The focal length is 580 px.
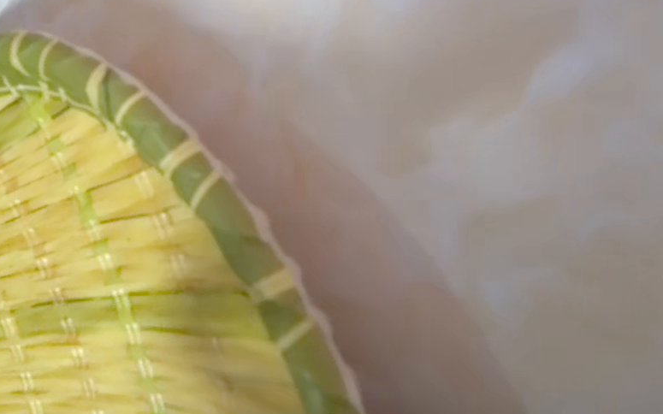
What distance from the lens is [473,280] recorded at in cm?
9.2

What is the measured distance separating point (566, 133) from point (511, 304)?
0.024 meters

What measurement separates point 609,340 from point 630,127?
0.027m

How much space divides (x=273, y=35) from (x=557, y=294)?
2.22 inches

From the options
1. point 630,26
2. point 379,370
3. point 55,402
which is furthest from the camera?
point 55,402

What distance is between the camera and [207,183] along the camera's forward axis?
0.271ft

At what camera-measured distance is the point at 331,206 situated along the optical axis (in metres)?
0.100

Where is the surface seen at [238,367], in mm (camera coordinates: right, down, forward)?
(-19, 29, 113)

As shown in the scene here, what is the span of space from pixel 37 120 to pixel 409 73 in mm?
83

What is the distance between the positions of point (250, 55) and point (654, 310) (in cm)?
6.8

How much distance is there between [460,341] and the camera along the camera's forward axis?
9.5 cm

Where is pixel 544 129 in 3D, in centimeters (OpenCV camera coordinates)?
(2.7, -1.0, 8.2)

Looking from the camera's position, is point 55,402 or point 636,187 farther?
point 55,402

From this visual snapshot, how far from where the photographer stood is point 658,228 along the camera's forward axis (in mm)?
79

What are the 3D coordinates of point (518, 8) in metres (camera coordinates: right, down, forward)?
(0.024, -0.025, 0.079)

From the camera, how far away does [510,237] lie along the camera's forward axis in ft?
0.287

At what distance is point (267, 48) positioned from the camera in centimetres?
9.8

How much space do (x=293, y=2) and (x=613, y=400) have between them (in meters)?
0.070

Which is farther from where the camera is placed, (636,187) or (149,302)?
(149,302)

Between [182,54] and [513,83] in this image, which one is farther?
[182,54]

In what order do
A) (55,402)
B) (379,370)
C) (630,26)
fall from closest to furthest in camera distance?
(630,26) < (379,370) < (55,402)

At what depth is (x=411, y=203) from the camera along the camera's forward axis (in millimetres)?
93

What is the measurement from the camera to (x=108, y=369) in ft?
0.446
